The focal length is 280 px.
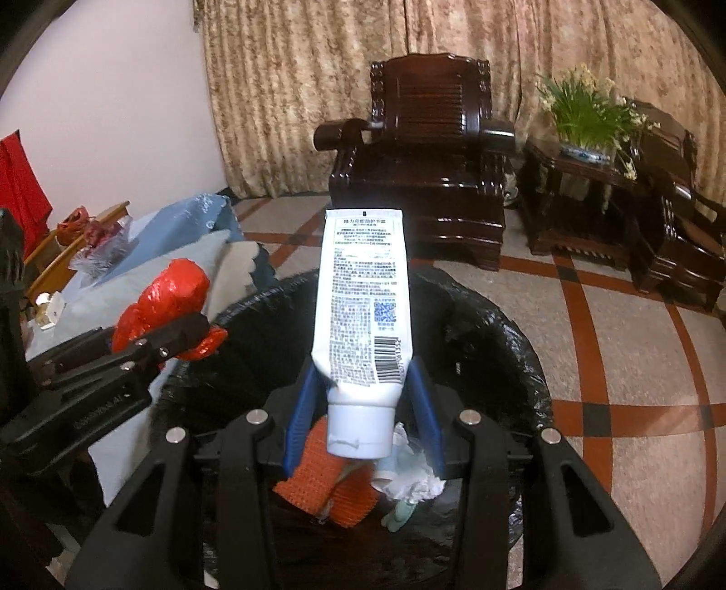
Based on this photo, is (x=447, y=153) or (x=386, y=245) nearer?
(x=386, y=245)

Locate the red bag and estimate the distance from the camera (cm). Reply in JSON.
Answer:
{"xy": [168, 295], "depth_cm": 12.6}

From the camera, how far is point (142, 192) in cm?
143.7

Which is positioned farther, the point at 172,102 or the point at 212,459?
the point at 172,102

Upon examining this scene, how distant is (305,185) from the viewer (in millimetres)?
2095

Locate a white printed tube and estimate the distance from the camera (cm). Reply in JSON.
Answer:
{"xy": [363, 300], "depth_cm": 13.2}

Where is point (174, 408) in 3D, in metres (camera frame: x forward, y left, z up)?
(0.197, 0.175, -0.102)

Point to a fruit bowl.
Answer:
(100, 241)

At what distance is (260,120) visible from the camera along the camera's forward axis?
5.861ft

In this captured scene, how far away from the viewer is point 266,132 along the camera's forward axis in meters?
1.848

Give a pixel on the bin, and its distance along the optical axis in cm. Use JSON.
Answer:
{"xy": [499, 345], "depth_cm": 21.6}

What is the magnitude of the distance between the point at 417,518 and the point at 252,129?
8.217 ft

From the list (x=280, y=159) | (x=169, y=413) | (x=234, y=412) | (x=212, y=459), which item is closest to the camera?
(x=212, y=459)

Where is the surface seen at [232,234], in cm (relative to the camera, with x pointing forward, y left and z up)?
(102.6, 53.5, 25.7)

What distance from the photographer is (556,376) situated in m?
0.678

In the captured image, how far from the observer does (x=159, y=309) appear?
0.413 ft

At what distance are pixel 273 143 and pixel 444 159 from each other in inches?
54.28

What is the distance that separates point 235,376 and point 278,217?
1.729 metres

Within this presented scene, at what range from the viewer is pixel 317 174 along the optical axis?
2.013 metres

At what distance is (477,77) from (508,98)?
248 millimetres

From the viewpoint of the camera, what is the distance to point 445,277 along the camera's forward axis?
27.8 centimetres
